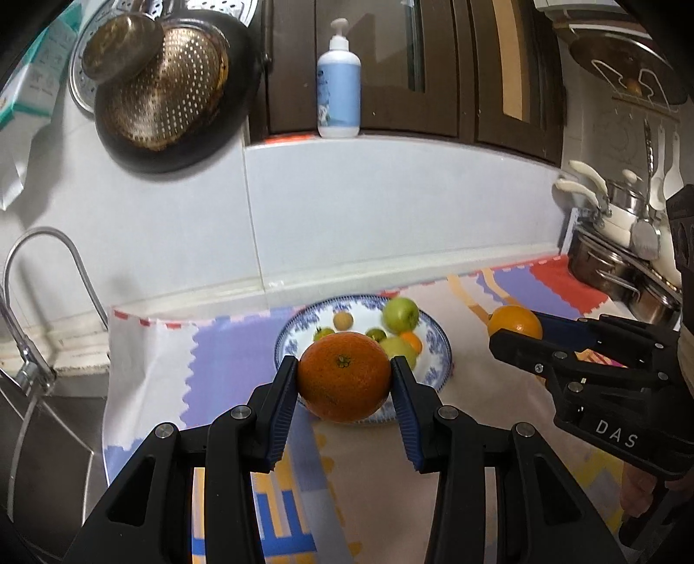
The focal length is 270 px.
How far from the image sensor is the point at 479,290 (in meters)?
0.445

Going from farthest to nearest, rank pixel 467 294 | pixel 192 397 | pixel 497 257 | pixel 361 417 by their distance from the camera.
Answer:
pixel 497 257 → pixel 467 294 → pixel 192 397 → pixel 361 417

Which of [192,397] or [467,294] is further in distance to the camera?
[467,294]

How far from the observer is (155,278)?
1.071 ft

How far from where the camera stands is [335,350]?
0.099 m

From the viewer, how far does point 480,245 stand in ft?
1.516

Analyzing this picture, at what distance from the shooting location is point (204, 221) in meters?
0.311

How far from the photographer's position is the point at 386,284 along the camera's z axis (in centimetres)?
42.7

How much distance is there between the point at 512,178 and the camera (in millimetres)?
399

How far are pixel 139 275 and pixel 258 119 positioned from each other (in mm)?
292

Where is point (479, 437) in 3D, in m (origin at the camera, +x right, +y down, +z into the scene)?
(0.038, 0.040, 0.060)

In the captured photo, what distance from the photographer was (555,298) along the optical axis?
41.7 cm

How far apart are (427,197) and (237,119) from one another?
29.4cm

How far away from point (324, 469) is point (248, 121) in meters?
0.429

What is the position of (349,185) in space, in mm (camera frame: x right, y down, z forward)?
(8, -149, 342)

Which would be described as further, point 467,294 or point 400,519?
point 467,294

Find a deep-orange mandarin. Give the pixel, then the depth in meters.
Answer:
(344, 382), 0.092 meters

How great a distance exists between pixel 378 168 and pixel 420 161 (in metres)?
0.068
